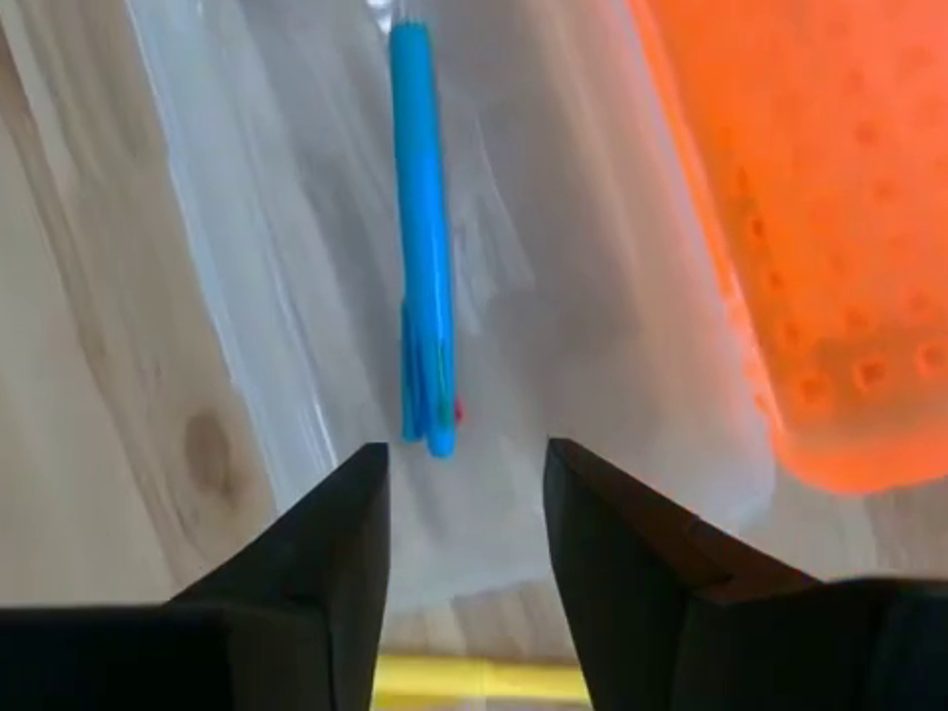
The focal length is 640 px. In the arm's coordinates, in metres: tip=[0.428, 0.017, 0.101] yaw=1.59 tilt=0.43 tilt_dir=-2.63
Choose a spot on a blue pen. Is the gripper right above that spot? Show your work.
Blue pen: pixel (427, 368)
Where the gripper would land: (501, 418)
Gap right in the image ≈ -0.022 m
Gap up in the image ≈ 0.016 m
Image right, in the arm's axes = (cos(yaw), sin(yaw)) = (cos(1.59), sin(1.59)) = (-0.019, 1.000)
Image up, in the arm's axes = (-sin(yaw), cos(yaw)) = (-1.000, -0.019)
Move = gap right · image right + gap up · image up = -0.022 · (-0.019, 1.000) + 0.016 · (-1.000, -0.019) = (-0.016, -0.022) m
Target = tip + move = (0.428, 0.017) + (-0.016, -0.022) = (0.412, -0.005) m
Length of the move = √((-0.016)² + (-0.022)²) = 0.027 m
Lined up (within 0.02 m)? 0.027 ≥ 0.02, so no
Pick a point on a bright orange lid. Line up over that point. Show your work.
Bright orange lid: pixel (846, 99)
Where the gripper would land: (501, 418)
Gap right in the image ≈ 0.100 m
Gap up in the image ≈ 0.095 m
Image right, in the arm's axes = (cos(yaw), sin(yaw)) = (cos(1.59), sin(1.59)) = (-0.019, 1.000)
Image up, in the arm's axes = (-sin(yaw), cos(yaw)) = (-1.000, -0.019)
Move = gap right · image right + gap up · image up = 0.100 · (-0.019, 1.000) + 0.095 · (-1.000, -0.019) = (-0.097, 0.098) m
Target = tip + move = (0.428, 0.017) + (-0.097, 0.098) = (0.331, 0.115) m
Length of the move = √((-0.097)² + 0.098²) = 0.138 m
Lined up to begin with (within 0.02 m)? 0.138 ≥ 0.02, so no
